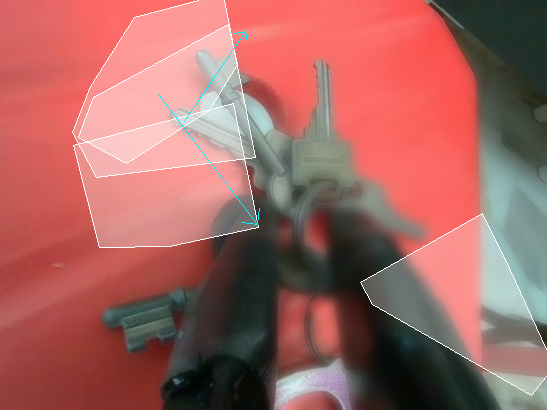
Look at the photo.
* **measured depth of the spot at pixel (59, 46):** 10.0 centimetres
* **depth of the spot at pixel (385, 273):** 6.5 centimetres
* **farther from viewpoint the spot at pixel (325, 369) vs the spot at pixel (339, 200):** the spot at pixel (339, 200)
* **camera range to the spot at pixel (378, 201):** 13.7 centimetres
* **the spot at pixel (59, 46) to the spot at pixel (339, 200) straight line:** 10.1 centimetres
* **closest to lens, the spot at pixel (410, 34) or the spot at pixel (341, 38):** the spot at pixel (341, 38)
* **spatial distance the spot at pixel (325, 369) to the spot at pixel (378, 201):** 6.7 centimetres
